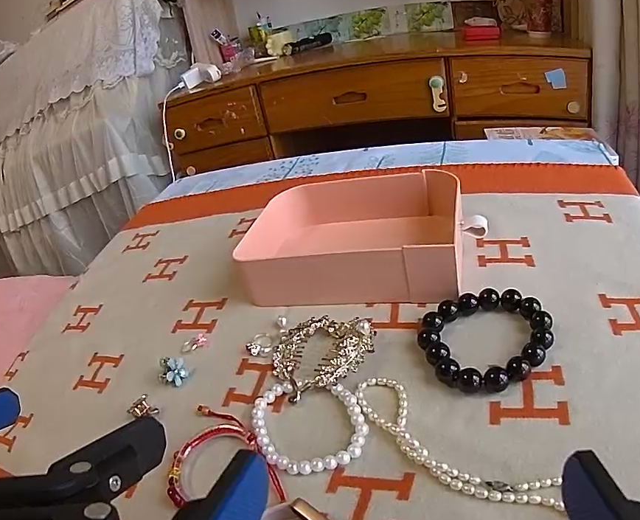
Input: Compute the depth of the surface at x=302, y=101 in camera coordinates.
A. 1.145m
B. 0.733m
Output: A
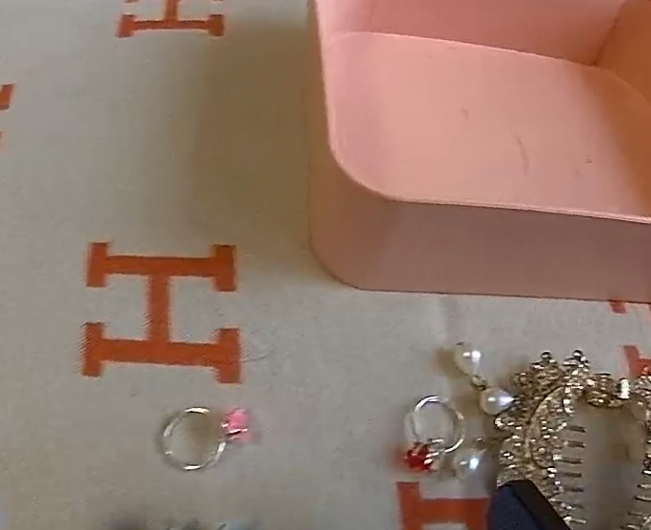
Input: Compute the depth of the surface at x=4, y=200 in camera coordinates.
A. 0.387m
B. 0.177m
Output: B
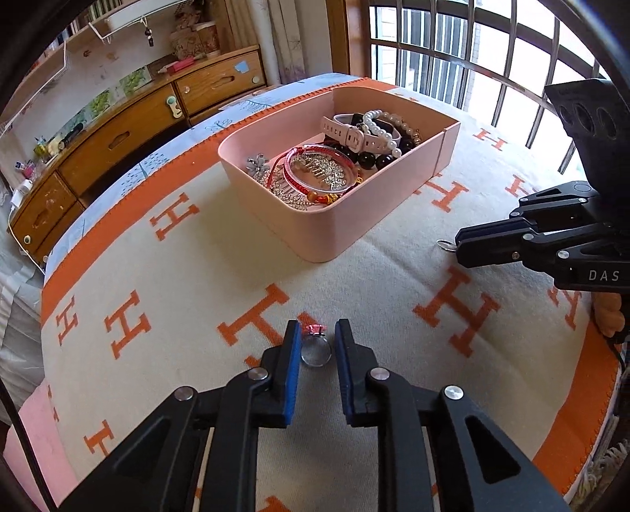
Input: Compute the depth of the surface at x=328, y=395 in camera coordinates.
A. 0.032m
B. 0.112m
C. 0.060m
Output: B
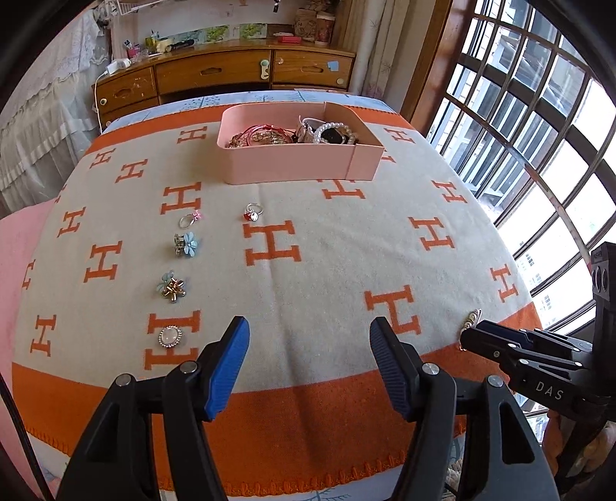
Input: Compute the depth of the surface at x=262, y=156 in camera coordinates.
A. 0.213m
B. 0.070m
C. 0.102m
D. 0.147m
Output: A
